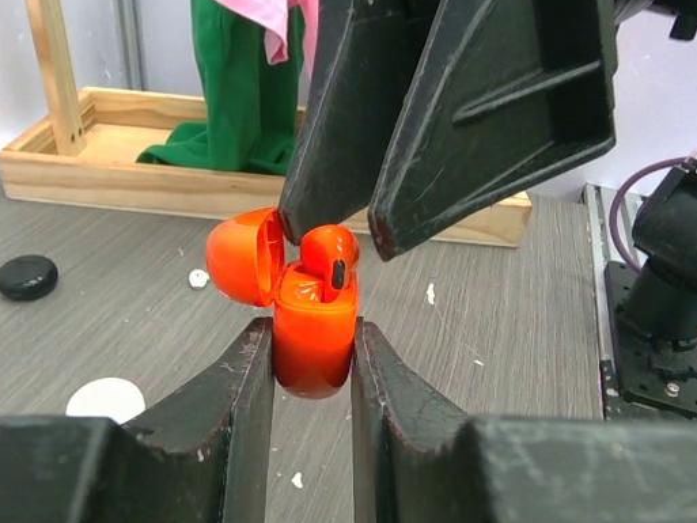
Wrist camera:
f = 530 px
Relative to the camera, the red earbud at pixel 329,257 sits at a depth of 12.5 centimeters.
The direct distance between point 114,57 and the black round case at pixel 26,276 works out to 53.6 centimeters.
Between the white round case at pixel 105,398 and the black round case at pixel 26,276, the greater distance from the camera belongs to the black round case.
